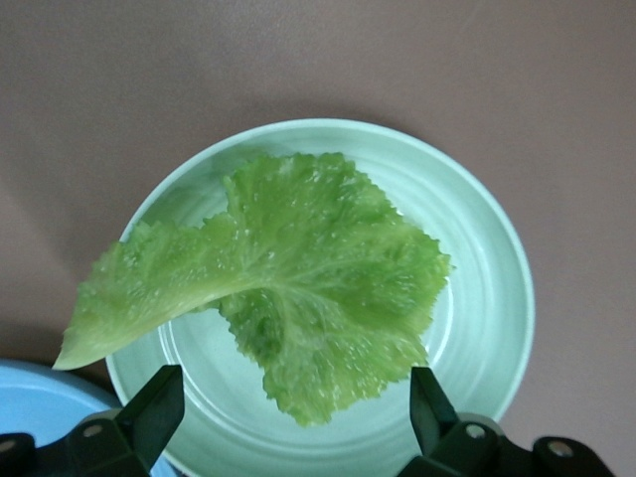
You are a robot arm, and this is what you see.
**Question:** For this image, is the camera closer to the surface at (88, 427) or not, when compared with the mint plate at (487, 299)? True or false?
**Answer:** true

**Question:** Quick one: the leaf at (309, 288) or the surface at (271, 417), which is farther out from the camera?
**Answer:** The surface at (271, 417), I'd say.

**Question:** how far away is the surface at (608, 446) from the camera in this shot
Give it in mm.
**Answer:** Maybe 233 millimetres.

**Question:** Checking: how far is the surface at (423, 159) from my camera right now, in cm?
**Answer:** It's about 16.0 centimetres away.

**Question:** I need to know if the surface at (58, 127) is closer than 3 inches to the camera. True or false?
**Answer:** false

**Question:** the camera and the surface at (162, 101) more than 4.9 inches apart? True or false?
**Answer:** true

